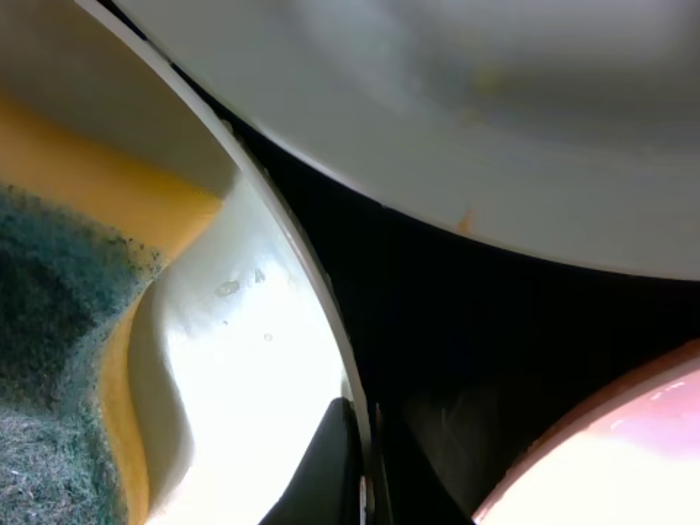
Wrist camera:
Of the spot at pixel x=110, y=210 and the spot at pixel x=140, y=480, the camera is farther from the spot at pixel x=140, y=480.
The spot at pixel x=292, y=416 appears at a camera distance of ten centimetres.
The scene depth at the spot at pixel x=337, y=433 is eight centimetres.
The z-distance from the camera to the spot at pixel x=137, y=131 is nine centimetres.
